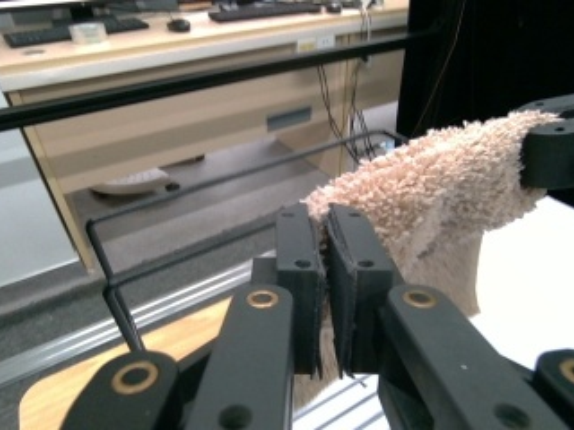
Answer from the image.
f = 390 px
Query: Depth reading at the spot at pixel <153, 361>?
Result: 0.06 m.
Query: Answer this for the image: the spot at pixel <330, 97> closer to the camera than the spot at pixel <469, 142>? Write 1 for yes and 0 for no.
Result: 0
Query: What's the length of the vector from the spot at pixel <289, 128> to the spot at pixel <330, 97>?
Result: 0.22 m.
